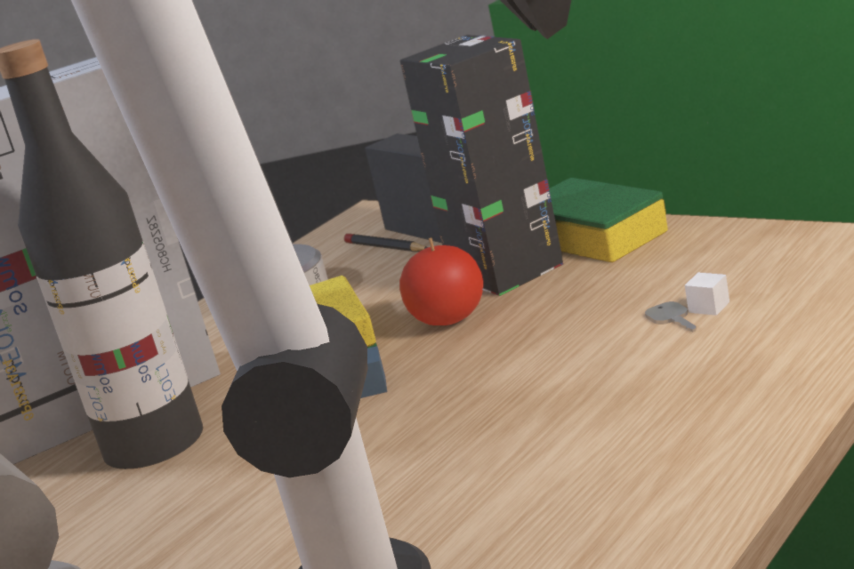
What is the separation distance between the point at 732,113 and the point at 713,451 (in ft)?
2.31

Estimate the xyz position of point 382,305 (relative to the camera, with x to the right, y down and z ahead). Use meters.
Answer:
(-0.038, 0.018, 1.087)

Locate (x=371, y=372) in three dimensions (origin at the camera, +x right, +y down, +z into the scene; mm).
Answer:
(-40, 64, 929)

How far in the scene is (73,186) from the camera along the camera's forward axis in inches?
33.22

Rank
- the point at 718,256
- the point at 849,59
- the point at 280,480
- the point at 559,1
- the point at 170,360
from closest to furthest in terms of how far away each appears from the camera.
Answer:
the point at 280,480 < the point at 559,1 < the point at 170,360 < the point at 718,256 < the point at 849,59

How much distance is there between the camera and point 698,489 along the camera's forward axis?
0.74 m

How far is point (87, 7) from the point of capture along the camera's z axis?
1.766 feet

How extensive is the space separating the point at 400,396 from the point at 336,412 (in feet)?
1.09

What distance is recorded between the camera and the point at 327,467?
0.62 meters

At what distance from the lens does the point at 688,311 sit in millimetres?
948

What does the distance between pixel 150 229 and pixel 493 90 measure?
286 mm

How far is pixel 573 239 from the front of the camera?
1.09 meters

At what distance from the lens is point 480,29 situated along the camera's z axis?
4054 mm

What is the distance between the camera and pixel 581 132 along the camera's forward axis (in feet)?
5.00

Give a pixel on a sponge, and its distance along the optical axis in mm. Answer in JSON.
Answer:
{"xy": [606, 218], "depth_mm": 1057}

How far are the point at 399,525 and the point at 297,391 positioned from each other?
209 mm

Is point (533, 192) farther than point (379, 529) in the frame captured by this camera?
Yes

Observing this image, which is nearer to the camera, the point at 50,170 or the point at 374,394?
the point at 50,170

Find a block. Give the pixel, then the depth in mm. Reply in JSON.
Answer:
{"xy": [707, 293], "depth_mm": 931}
